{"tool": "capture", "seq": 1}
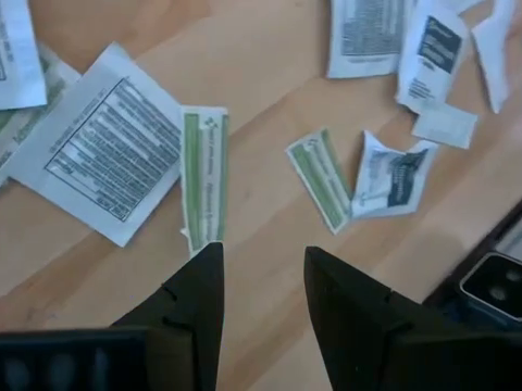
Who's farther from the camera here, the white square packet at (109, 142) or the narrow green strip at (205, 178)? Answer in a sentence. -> Of the white square packet at (109, 142) and the narrow green strip at (205, 178), the one sitting further away is the narrow green strip.
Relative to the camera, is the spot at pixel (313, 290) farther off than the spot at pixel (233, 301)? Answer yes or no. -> No
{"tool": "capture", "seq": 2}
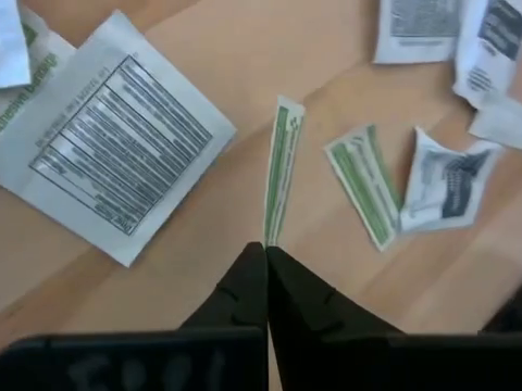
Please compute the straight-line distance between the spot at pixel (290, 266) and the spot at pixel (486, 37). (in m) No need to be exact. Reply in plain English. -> Straight-line distance, the spot at pixel (290, 266) to the spot at pixel (486, 37): 0.15m.
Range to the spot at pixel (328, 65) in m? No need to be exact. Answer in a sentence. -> The camera is separated from the spot at pixel (328, 65) by 0.13m.
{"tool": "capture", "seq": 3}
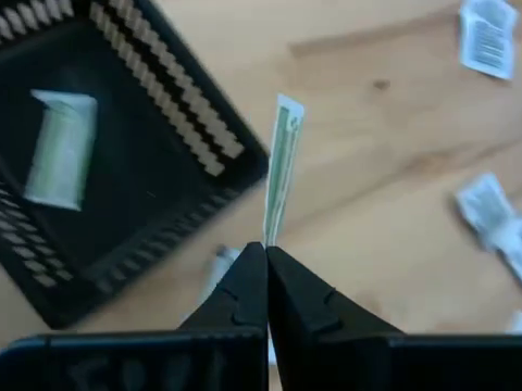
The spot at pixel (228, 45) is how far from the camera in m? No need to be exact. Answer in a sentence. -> The estimated depth of the spot at pixel (228, 45) from the camera is 0.24m.
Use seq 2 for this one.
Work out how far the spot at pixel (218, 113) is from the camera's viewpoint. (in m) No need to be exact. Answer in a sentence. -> The camera is separated from the spot at pixel (218, 113) by 0.11m.
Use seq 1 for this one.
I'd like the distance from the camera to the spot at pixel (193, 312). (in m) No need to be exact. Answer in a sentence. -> The camera sees the spot at pixel (193, 312) at a depth of 0.06m.
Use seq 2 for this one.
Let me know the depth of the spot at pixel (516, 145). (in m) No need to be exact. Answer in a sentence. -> The distance from the camera to the spot at pixel (516, 145) is 0.20m.
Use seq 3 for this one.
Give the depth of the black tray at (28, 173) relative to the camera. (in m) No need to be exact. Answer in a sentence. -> The black tray at (28, 173) is at a depth of 0.17m.
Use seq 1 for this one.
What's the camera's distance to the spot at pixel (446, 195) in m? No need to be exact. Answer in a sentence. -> The spot at pixel (446, 195) appears at a camera distance of 0.24m.
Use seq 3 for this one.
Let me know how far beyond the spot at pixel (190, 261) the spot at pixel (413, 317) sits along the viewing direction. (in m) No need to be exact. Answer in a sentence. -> Measured from the camera, the spot at pixel (413, 317) sits behind the spot at pixel (190, 261) by 0.05m.
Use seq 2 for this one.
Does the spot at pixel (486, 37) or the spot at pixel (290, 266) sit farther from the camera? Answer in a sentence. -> Comparing the spot at pixel (486, 37) with the spot at pixel (290, 266), the object at greater depth is the spot at pixel (486, 37).
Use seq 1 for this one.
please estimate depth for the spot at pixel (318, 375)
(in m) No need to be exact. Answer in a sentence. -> The z-distance from the camera to the spot at pixel (318, 375) is 0.22m.
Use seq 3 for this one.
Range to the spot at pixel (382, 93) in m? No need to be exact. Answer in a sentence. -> The camera depth at the spot at pixel (382, 93) is 0.28m.
